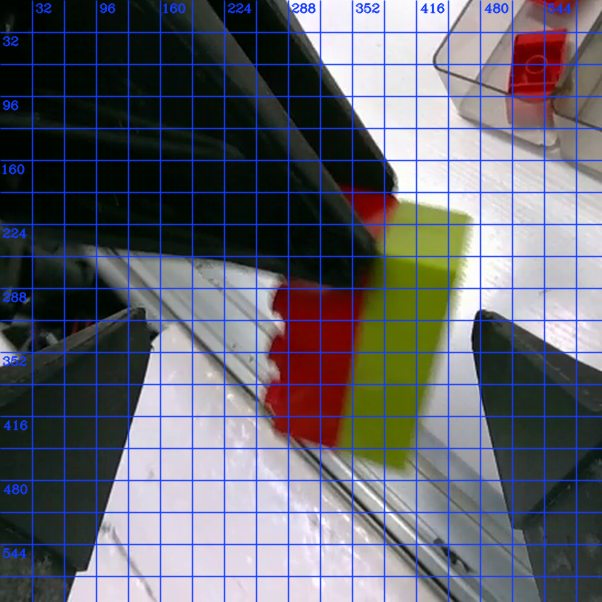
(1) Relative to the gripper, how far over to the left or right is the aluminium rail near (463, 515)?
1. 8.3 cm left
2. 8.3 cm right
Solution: 2.
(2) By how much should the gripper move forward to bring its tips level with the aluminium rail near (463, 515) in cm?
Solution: 1.3 cm.
